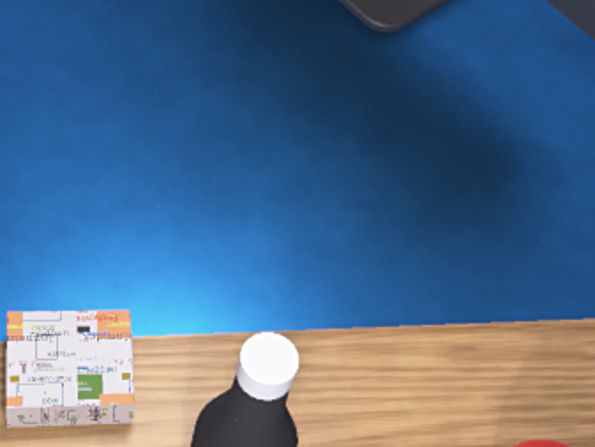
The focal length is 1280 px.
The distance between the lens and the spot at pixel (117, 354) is 86.6 centimeters.
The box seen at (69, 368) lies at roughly 85.4 centimeters from the camera.
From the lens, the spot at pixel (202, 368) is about 90.5 centimeters away.
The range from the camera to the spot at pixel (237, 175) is 101.0 centimeters.
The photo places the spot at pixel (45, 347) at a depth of 86.0 centimeters.
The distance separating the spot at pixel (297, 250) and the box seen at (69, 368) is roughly 21.2 centimeters.
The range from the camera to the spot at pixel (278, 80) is 107.4 centimeters.
